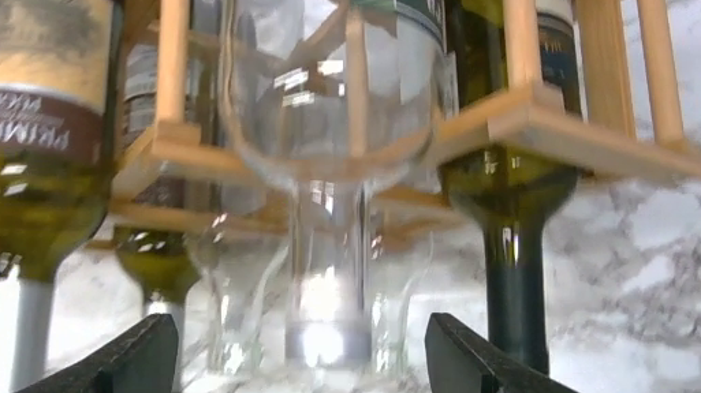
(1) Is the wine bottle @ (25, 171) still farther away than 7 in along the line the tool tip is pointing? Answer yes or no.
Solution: no
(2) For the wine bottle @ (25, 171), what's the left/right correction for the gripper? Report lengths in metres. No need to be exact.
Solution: left 0.12 m
